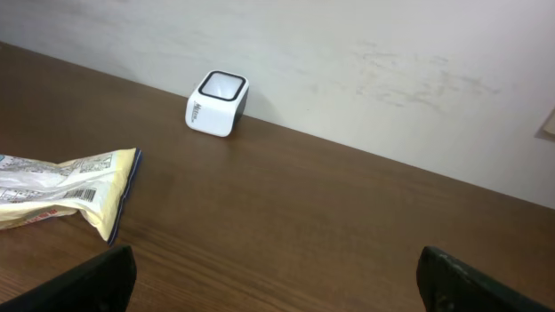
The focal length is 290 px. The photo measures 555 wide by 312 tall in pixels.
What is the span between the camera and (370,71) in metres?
0.554

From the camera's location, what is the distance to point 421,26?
1.640 feet

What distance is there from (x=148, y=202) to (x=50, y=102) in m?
0.339

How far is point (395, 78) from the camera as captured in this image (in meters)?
0.549

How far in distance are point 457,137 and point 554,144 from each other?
6.49 inches

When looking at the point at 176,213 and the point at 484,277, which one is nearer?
the point at 484,277

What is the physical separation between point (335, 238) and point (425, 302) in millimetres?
289

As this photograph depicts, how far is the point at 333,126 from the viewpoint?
0.622m

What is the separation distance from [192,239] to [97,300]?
0.252 m

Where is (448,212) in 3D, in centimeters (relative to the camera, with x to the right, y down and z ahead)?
(29.1, 9.7, 48.9)

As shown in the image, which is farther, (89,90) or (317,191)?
(89,90)

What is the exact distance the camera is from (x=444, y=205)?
50.7cm

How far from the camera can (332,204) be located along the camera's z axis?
0.437 m

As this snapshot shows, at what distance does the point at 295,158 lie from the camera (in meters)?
0.535

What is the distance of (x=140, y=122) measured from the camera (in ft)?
1.722

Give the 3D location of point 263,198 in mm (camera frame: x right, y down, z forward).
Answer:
(-20, 61, 411)

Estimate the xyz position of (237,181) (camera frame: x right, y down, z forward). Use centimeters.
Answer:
(-5.9, 3.9, 43.2)

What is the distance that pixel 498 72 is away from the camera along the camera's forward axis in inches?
19.93

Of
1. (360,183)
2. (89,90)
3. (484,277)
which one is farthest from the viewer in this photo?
(89,90)

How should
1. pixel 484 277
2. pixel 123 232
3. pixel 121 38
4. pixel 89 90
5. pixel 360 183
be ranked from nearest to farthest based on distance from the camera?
pixel 484 277 < pixel 123 232 < pixel 360 183 < pixel 89 90 < pixel 121 38

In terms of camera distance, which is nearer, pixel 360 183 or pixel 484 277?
pixel 484 277

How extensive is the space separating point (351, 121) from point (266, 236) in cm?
35.3

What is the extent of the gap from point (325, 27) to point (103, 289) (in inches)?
21.89
